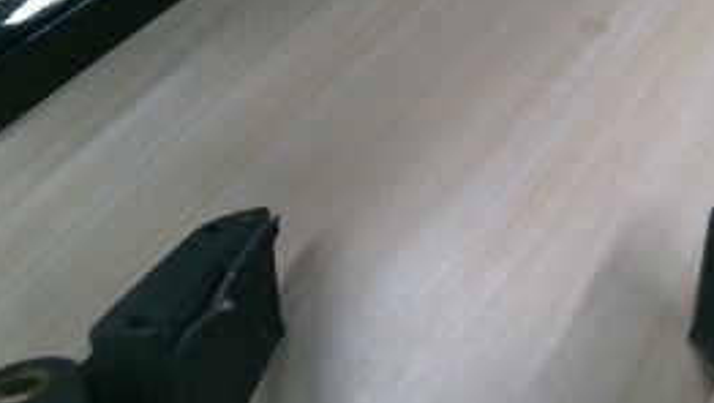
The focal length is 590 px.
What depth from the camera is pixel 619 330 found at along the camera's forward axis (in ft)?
0.325

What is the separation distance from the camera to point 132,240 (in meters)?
0.118

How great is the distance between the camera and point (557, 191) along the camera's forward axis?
0.374ft

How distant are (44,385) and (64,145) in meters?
0.081

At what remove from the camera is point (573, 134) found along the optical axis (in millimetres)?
120

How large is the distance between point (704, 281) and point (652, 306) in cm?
2.1

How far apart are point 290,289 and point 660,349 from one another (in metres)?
0.067

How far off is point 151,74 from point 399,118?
57mm

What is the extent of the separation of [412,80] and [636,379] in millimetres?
76

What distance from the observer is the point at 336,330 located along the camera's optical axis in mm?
105

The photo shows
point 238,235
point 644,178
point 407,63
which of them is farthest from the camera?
point 407,63

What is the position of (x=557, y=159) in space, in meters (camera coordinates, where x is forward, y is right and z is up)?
(0.118, 0.041, 0.009)

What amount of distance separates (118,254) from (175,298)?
5.4 cm

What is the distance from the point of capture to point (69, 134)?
5.22 inches

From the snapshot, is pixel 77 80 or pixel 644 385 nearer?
pixel 644 385

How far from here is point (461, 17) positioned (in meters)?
0.140

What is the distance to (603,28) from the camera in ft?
0.439

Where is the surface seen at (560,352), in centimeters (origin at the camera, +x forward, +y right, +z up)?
(9.9, 3.5, -2.6)

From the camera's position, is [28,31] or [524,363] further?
[28,31]

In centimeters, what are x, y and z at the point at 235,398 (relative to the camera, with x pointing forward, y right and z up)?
(7.9, -1.5, -2.6)

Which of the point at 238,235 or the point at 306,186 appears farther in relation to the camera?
the point at 306,186

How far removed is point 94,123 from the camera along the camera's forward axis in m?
0.133

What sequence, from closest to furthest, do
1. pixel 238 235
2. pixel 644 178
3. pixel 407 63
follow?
pixel 238 235
pixel 644 178
pixel 407 63
